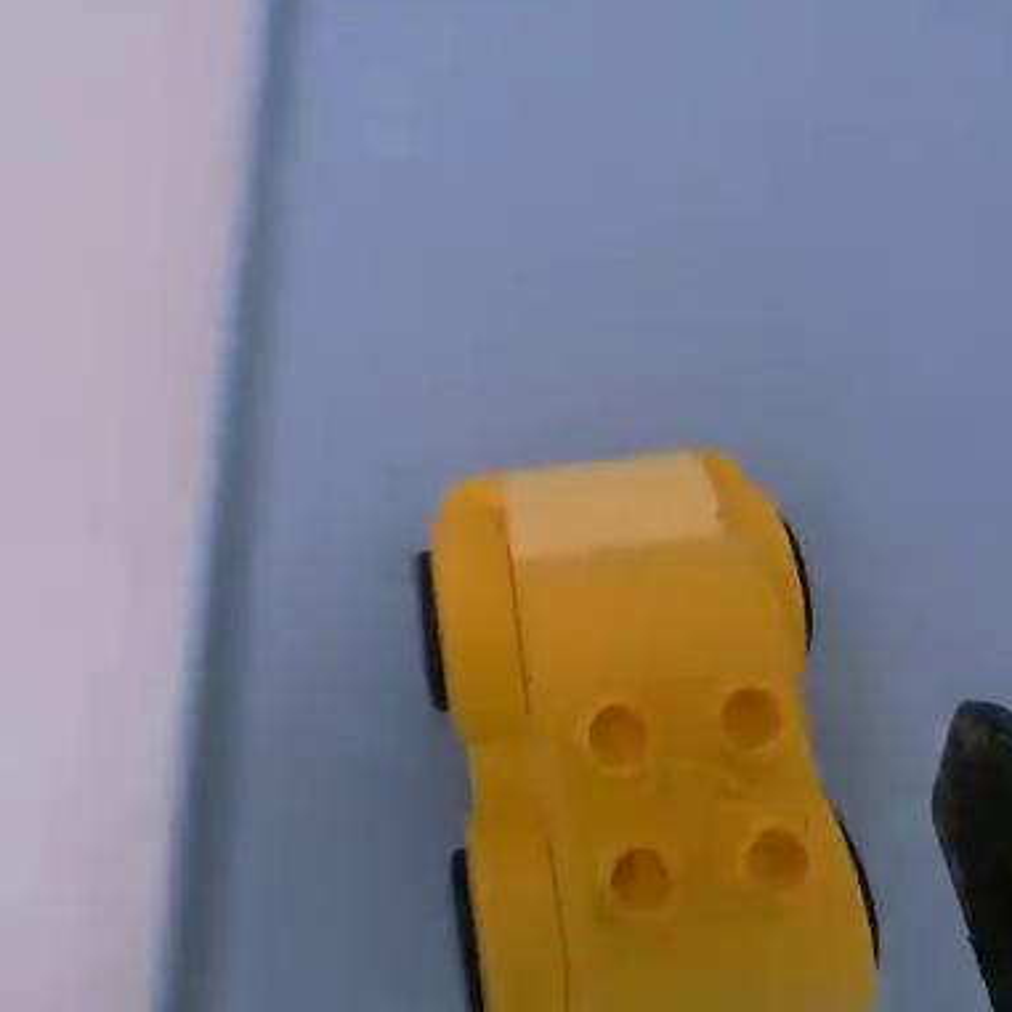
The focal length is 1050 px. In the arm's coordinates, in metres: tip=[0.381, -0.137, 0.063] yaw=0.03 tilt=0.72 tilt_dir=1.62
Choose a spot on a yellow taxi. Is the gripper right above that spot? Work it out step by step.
Yellow taxi: at (649, 723)
Going straight down, the gripper lands at: (444, 731)
Error right in the picture ≈ 0.026 m
Error up in the picture ≈ 0.002 m
Picture right, in the arm's axes = (cos(yaw), sin(yaw)) = (cos(0.03), sin(0.03)) = (1.000, 0.030)
Picture up, in the arm's axes = (-sin(yaw), cos(yaw)) = (-0.030, 1.000)
Move = error right * picture right + error up * picture up = 0.026 * (1.000, 0.030) + 0.002 * (-0.030, 1.000) = (0.026, 0.003) m
New position = tip + move = (0.381, -0.137) + (0.026, 0.003) = (0.407, -0.134) m
Distance to move = sqrt(0.026^2 + 0.003^2) = 0.026 m
Lined up (within 0.02 m)? 0.026 >= 0.02, so no
